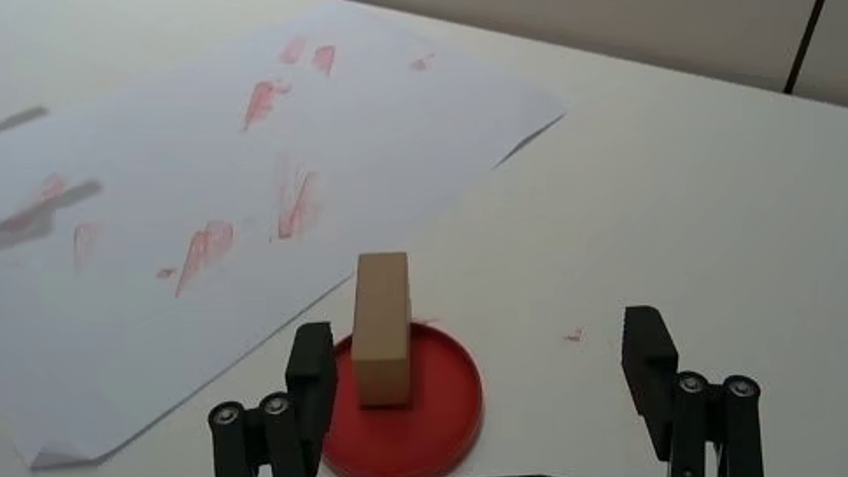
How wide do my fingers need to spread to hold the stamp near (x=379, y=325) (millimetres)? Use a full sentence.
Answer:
The real-world width of the stamp near (x=379, y=325) is close to 19 mm.
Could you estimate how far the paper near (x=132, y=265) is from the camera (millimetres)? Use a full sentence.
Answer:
The range from the camera to the paper near (x=132, y=265) is 308 mm.
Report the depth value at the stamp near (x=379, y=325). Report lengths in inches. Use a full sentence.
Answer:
Looking through the camera, the stamp near (x=379, y=325) is about 9.4 in away.
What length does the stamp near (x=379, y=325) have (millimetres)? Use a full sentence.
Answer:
The estimate for the length of the stamp near (x=379, y=325) is 54 mm.
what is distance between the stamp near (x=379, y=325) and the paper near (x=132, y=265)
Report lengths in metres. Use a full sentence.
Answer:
Taking depth into account, the stamp near (x=379, y=325) and the paper near (x=132, y=265) are 0.139 m apart.
